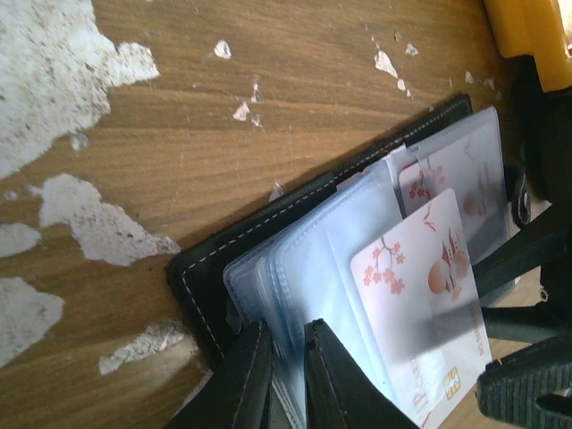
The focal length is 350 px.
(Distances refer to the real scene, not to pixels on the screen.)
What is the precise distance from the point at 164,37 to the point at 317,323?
7.7 centimetres

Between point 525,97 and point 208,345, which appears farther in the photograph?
point 525,97

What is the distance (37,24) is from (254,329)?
0.08 m

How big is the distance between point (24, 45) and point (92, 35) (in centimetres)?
1.2

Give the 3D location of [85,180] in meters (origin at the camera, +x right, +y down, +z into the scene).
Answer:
(-0.041, -0.008, 0.072)

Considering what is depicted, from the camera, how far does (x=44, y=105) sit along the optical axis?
0.07 meters

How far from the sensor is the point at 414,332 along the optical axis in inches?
4.88

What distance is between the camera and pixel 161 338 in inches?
3.29

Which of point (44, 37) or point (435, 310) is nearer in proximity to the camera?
point (44, 37)

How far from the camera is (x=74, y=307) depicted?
7.2 centimetres

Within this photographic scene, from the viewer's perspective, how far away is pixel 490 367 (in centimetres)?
10.8

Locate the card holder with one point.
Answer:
(214, 268)

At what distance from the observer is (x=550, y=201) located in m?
0.24

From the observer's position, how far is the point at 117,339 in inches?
3.06

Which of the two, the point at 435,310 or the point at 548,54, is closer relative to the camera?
the point at 435,310

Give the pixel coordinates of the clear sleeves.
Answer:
(313, 268)

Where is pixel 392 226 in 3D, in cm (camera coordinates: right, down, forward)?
(3.7, 0.3, 12.0)

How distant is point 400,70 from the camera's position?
0.442ft

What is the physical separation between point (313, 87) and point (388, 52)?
4.2 centimetres
